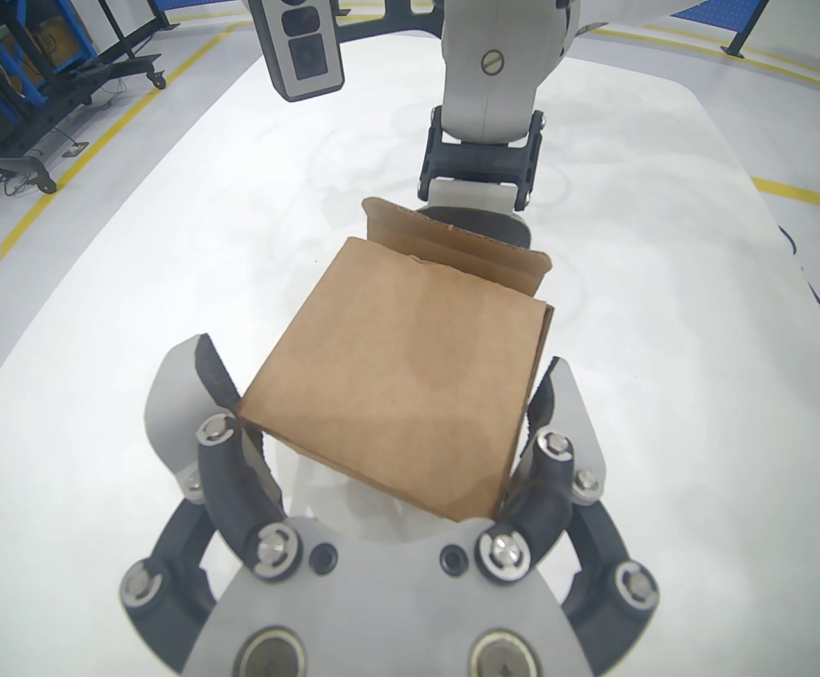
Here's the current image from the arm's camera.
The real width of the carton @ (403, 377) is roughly 80 mm.
